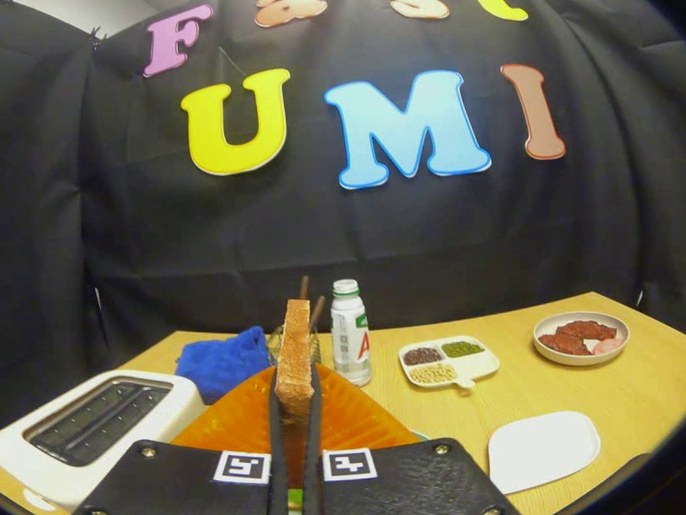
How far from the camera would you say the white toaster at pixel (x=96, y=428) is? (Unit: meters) 0.15 m or so.
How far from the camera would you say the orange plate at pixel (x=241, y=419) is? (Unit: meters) 0.09 m or so.
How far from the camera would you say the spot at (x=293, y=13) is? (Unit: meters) 0.64 m or so.
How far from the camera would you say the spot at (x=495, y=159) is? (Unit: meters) 0.65 m or so.
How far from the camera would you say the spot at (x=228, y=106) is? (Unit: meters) 0.70 m or so.
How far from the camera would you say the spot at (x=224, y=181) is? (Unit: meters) 0.73 m or so.
